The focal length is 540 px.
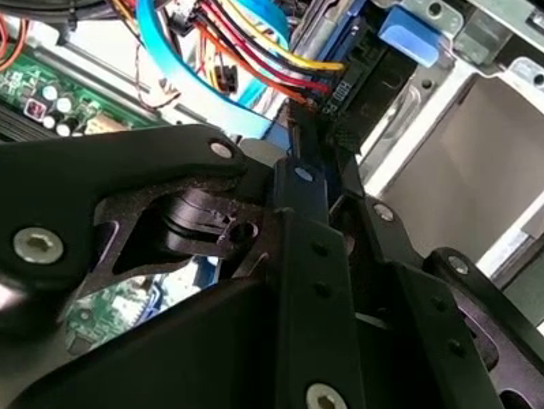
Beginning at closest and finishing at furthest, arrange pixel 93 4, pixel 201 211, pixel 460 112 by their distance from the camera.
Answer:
1. pixel 201 211
2. pixel 93 4
3. pixel 460 112

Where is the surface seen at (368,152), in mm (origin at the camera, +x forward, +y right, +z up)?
(171, 31, 17)

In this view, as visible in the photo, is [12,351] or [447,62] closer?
[12,351]

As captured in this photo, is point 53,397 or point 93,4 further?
point 93,4

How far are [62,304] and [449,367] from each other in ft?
0.182

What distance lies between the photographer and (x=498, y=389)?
10.4cm

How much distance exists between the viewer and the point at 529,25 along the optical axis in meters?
0.130

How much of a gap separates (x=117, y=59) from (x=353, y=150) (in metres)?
0.196

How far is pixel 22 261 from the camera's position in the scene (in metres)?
0.067

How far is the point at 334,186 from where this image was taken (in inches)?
5.39

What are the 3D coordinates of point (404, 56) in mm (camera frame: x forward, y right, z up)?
(153, 38, 43)

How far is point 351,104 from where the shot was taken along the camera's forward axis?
0.159 meters

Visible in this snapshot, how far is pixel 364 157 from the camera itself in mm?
172

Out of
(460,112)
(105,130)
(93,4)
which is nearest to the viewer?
(93,4)

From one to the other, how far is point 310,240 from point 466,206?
15.5cm

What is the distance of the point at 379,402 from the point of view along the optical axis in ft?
0.259

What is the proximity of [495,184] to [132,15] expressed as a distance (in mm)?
162

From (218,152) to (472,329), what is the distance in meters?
0.064

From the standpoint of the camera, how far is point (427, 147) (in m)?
0.307

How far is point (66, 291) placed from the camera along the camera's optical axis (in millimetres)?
68

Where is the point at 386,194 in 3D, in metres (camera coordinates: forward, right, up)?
(0.332, 0.071, 0.007)

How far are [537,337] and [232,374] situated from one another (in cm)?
6.9

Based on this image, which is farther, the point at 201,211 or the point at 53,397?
the point at 201,211
